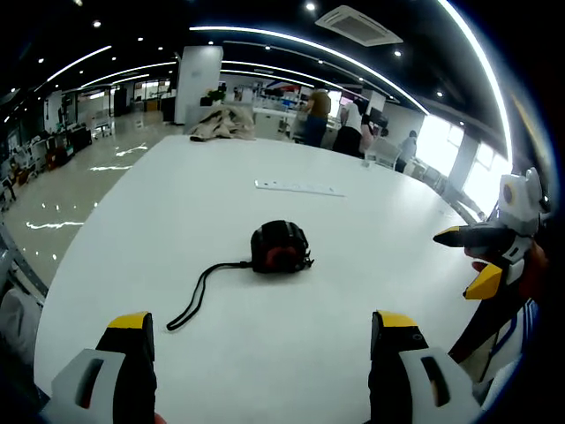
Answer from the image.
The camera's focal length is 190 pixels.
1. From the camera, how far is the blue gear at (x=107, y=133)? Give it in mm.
I can't tell, because I don't see any blue gear.
2. camera to the spot at (x=129, y=132) distance pls
Give it in mm.
The spot at (x=129, y=132) sits about 3296 mm away.
3. Find a tape measure. Give the pixel, then the depth in mm.
(x=282, y=246), 264 mm
4. What's the depth of the spot at (x=124, y=282) in this frame? Give it in mm.
225 mm or so.
